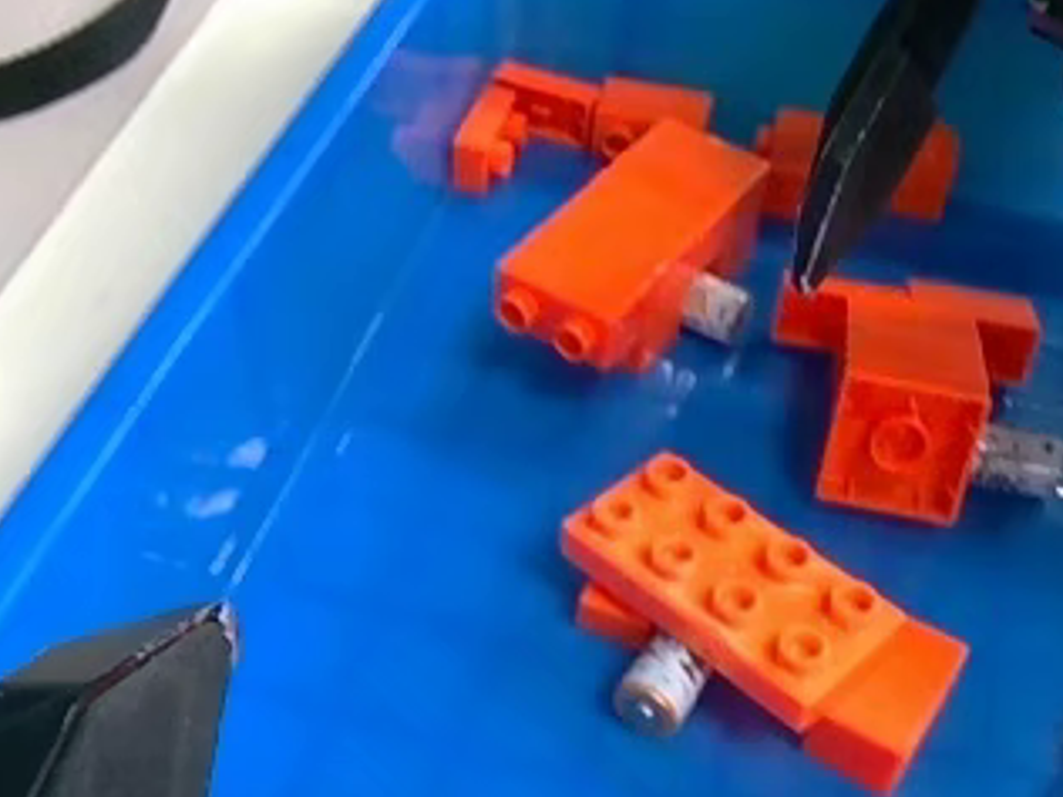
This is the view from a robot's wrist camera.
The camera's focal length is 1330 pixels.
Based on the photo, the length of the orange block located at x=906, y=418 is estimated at 4.2 cm.
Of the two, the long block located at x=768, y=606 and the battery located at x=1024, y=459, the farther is the battery.
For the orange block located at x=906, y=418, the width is 2.9 cm.
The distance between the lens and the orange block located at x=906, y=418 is 26.6 cm.
